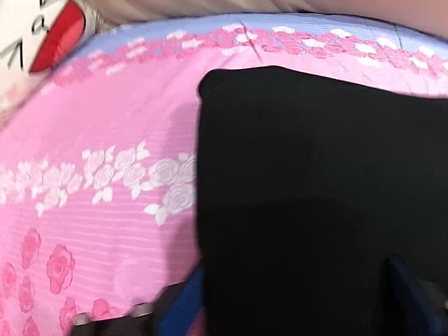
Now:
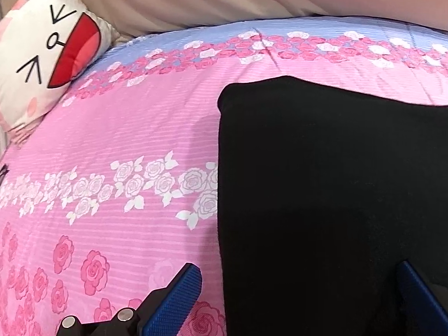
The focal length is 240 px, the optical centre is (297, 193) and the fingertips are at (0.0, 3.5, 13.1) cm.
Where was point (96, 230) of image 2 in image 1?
[63, 223]
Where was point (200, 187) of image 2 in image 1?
[171, 179]
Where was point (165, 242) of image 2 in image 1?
[132, 238]
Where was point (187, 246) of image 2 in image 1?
[154, 243]
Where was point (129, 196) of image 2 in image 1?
[98, 188]
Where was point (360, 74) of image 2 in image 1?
[345, 71]
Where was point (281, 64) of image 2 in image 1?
[264, 57]
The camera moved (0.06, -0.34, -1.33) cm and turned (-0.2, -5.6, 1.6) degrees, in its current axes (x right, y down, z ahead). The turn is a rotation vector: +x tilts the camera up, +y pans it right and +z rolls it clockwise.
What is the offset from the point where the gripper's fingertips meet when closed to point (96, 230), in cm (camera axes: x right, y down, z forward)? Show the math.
Match in image 1: (63, 223)
Lens distortion: too large to triangulate
Estimated depth ≈ 15.4 cm
Right of the camera ≈ -17.6 cm
Down from the camera ≈ 3.3 cm
From the fingertips = (right, down, depth) − fingertips = (-17.6, 3.3, 15.4) − (0.0, 3.5, 13.1) = (-17.6, -0.2, 2.3) cm
Is that point where the fingertips would close? no
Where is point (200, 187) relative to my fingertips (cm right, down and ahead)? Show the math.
Match in image 1: (171, 179)
Lens distortion: too large to triangulate
Estimated depth ≈ 18.0 cm
Right of the camera ≈ -7.7 cm
Down from the camera ≈ -0.5 cm
From the fingertips = (right, down, depth) − fingertips = (-7.7, -0.5, 18.0) − (0.0, 3.5, 13.1) = (-7.7, -4.0, 4.9) cm
Is that point where the fingertips would close? no
